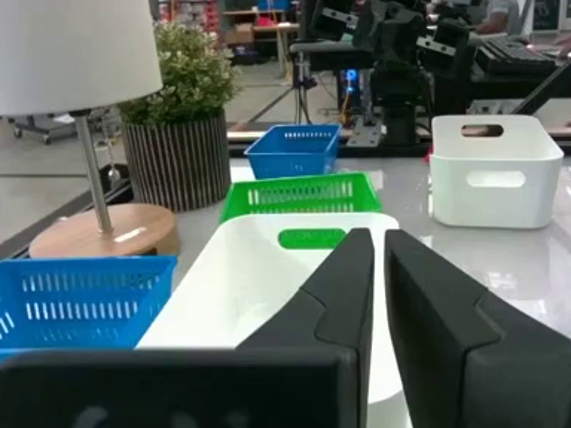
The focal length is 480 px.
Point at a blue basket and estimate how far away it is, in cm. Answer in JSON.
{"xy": [37, 303], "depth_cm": 40.1}
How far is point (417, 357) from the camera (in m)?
0.076
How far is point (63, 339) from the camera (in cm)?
40.2
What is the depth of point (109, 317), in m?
0.399
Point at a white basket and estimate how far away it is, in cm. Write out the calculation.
Location: (484, 189)
Edges: (431, 172), (558, 172)
Size in pixels = 558 - 431 = 127 px
Physical size ≈ 13.7 cm
Depth = focal length * physical size / size in pixels = 480 * 13.7 / 127 = 51.8 cm
